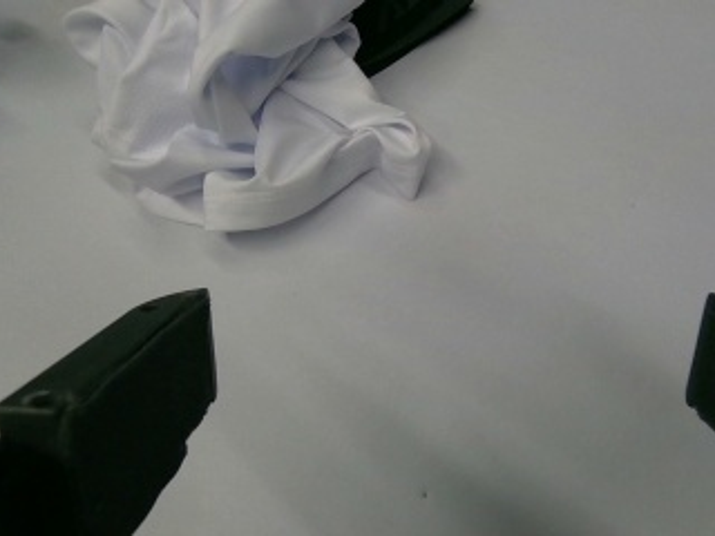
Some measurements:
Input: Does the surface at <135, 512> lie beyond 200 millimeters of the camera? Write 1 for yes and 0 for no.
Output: 0
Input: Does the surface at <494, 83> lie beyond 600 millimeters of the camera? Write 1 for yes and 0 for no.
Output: 0
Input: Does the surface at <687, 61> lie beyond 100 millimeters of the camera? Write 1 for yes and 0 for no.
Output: 1
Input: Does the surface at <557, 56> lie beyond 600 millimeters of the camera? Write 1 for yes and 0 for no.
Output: 0
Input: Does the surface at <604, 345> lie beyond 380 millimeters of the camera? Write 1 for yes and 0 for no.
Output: 0
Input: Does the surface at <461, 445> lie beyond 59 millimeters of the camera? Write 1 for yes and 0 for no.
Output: 1
